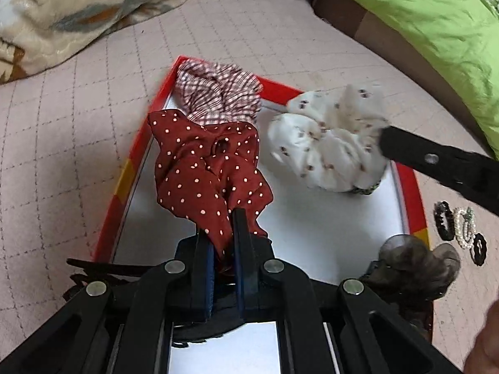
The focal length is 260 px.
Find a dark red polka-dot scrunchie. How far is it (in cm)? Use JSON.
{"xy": [205, 163], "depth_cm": 12.8}
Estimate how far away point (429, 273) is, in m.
0.125
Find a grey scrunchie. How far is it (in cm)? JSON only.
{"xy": [409, 266], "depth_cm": 13.2}
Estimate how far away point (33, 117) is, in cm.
17.7
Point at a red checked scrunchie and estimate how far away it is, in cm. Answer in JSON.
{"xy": [218, 96], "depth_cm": 19.1}
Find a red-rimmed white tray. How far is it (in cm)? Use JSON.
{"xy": [407, 180], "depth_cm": 22.7}
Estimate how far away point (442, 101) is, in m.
0.438
